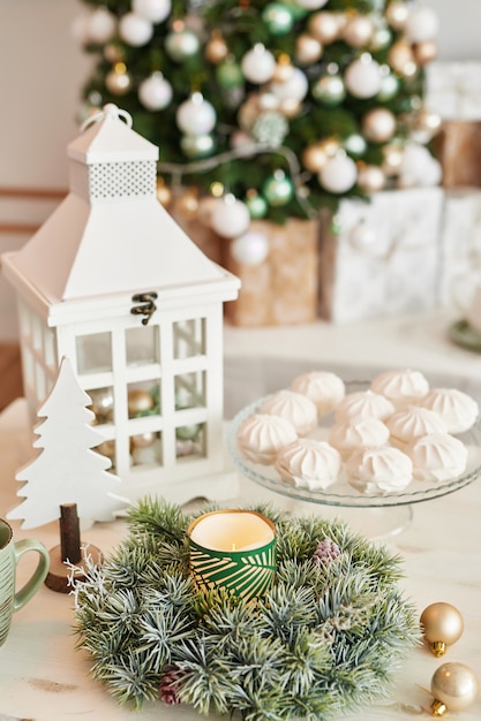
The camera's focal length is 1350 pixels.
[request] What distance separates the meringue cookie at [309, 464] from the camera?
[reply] roughly 4.2 feet
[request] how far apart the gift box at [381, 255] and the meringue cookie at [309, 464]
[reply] roughly 4.2 feet
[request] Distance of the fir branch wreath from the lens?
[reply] roughly 3.6 feet
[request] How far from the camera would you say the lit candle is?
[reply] roughly 3.8 feet
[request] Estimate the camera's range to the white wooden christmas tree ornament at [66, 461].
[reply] roughly 4.1 feet
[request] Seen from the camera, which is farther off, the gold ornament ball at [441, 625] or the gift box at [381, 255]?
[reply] the gift box
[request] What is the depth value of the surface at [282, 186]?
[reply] roughly 7.5 feet
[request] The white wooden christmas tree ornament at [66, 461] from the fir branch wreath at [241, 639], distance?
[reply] roughly 0.8 feet
